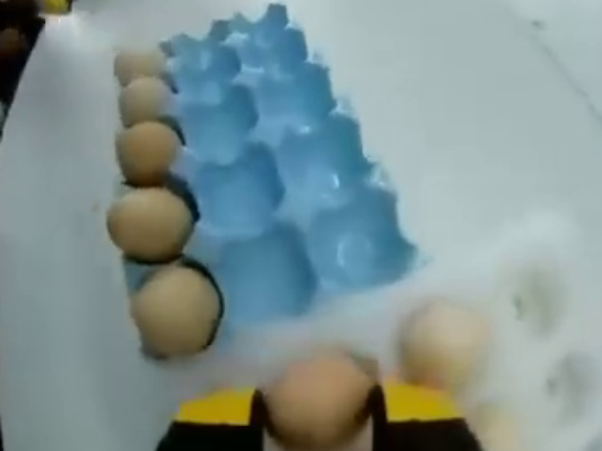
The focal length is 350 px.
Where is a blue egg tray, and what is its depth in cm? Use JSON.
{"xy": [297, 228], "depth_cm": 16.5}
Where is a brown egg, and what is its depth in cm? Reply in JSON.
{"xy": [316, 403], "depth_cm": 9.9}
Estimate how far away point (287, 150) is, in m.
0.186
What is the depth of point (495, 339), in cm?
13.8
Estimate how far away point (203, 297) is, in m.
0.151
